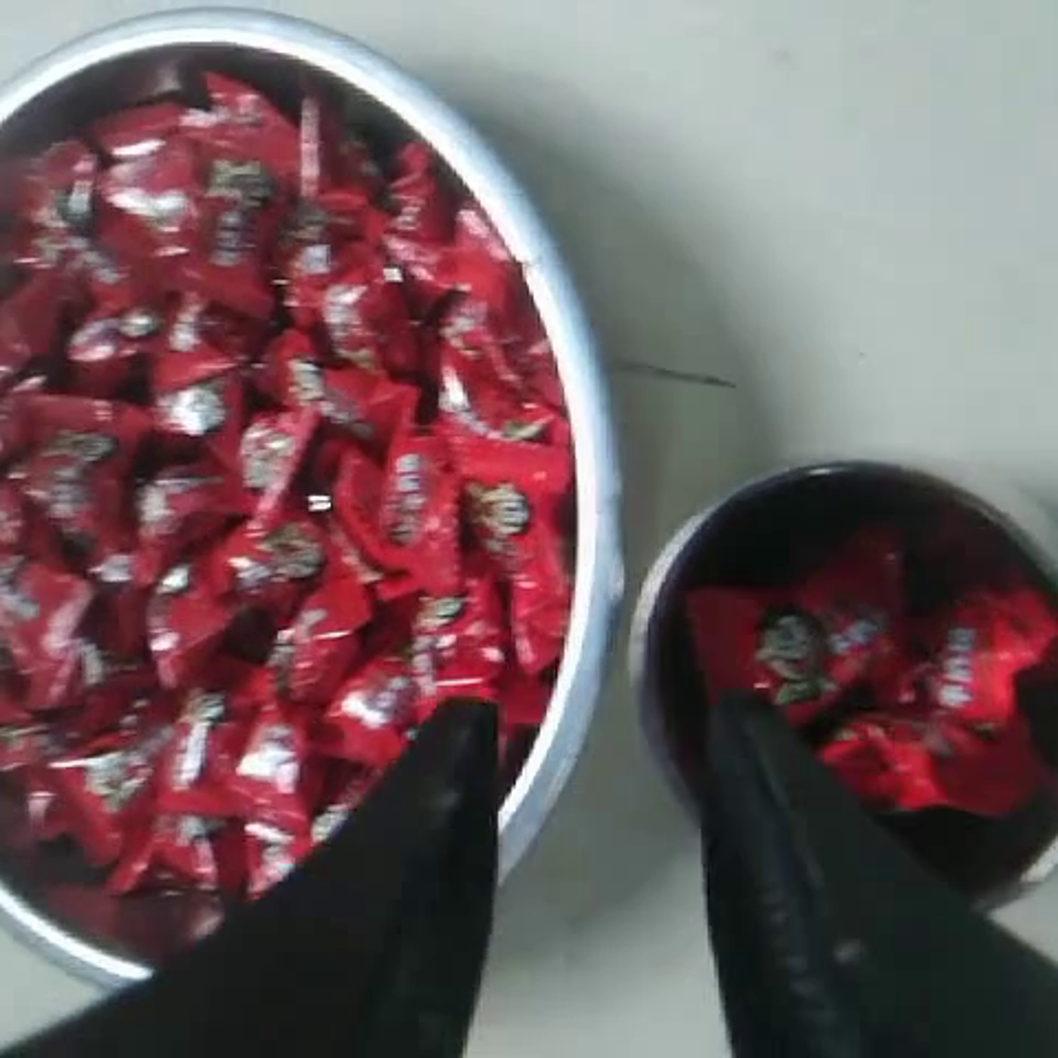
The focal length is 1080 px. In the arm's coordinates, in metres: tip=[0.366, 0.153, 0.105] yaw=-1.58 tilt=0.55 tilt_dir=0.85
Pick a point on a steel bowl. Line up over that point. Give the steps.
Steel bowl: at (42, 891)
Spot straight below the gripper: (749, 684)
Error right in the image ≈ -0.188 m
Error up in the image ≈ -0.075 m
Image right, in the arm's axes = (cos(yaw), sin(yaw)) = (cos(-1.58), sin(-1.58)) = (-0.009, -1.000)
Image up, in the arm's axes = (-sin(yaw), cos(yaw)) = (1.000, -0.009)
Move = error right · image right + error up · image up = -0.188 · (-0.009, -1.000) + (-0.075) · (1.000, -0.009) = (-0.073, 0.189) m
Target = tip + move = (0.366, 0.153) + (-0.073, 0.189) = (0.293, 0.342) m
Distance to move = √((-0.073)² + 0.189²) = 0.203 m
Already lined up (within 0.02 m)? 0.203 ≥ 0.02, so no
